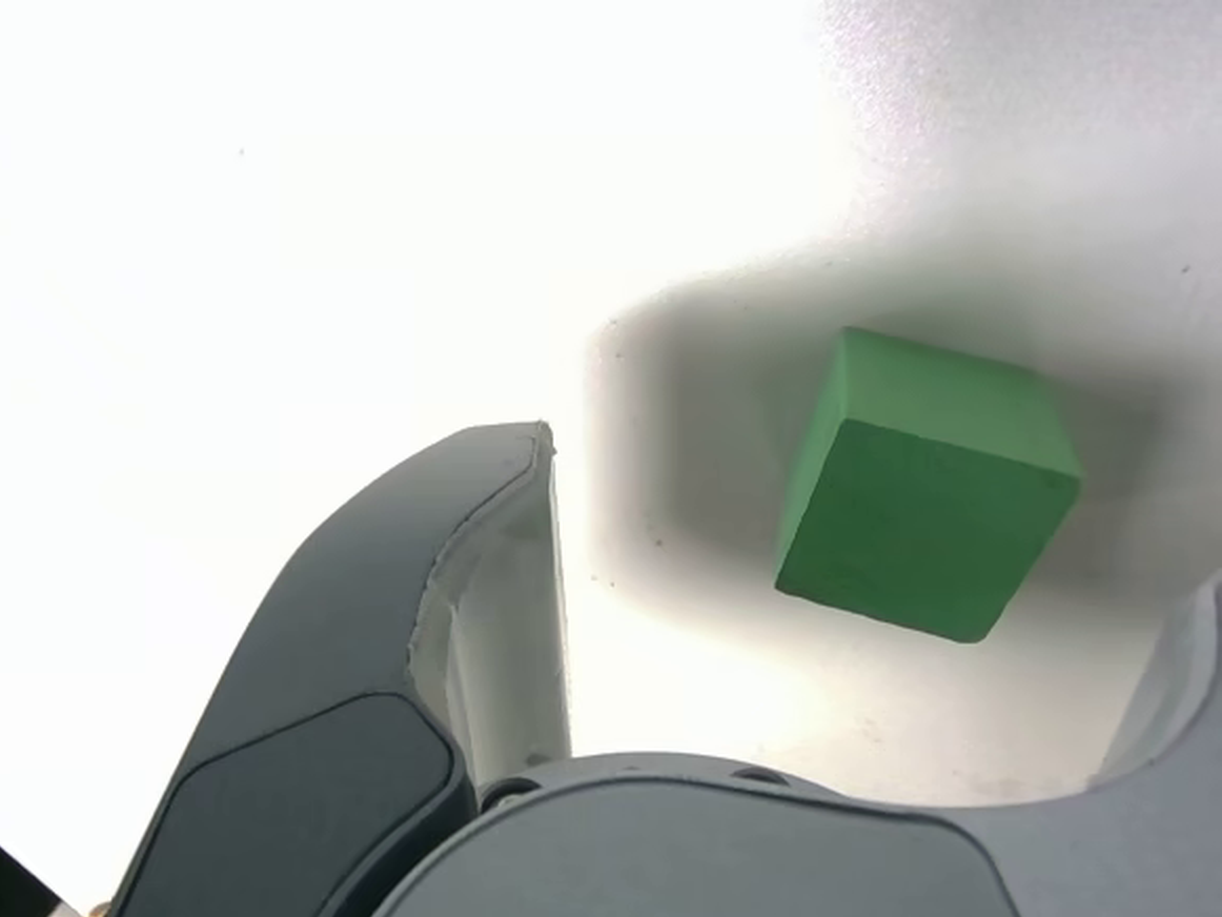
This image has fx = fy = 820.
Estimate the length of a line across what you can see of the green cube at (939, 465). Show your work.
Real span: about 5.3 cm
Opposite edges: (896, 623), (969, 357)
Span in the image = sqrt((969 - 896)^2 + (623 - 357)^2) = 276 px
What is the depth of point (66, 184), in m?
0.198
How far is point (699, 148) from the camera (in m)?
0.154
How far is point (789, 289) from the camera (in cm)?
16.4
